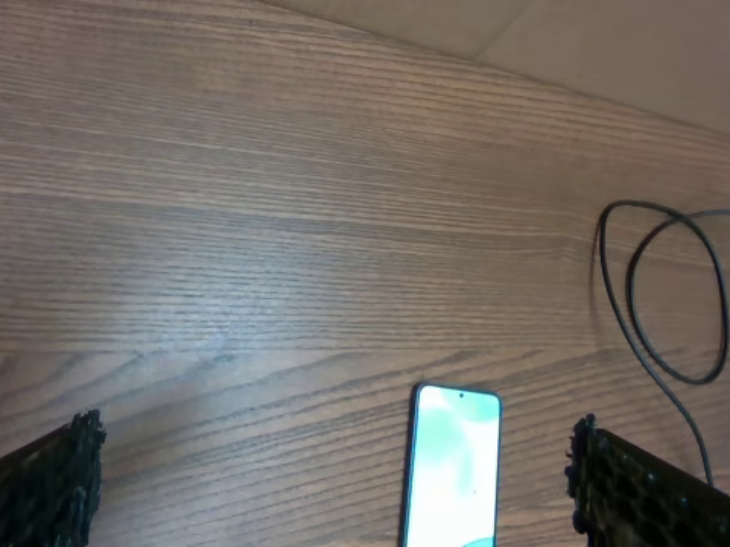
<question>Need to know the nearer one: the spot at x=507, y=306 or the spot at x=8, y=485.
A. the spot at x=8, y=485
B. the spot at x=507, y=306</question>
<answer>A.</answer>
<question>Is the spot at x=394, y=119 or is the spot at x=303, y=287 the farther one from the camera?
A. the spot at x=303, y=287
B. the spot at x=394, y=119</question>
<answer>B.</answer>
<question>Measure the straight-line distance from the spot at x=461, y=28 to the spot at x=8, y=485.
A. 430 millimetres
B. 250 millimetres
C. 738 millimetres
D. 1267 millimetres</question>
<answer>A.</answer>
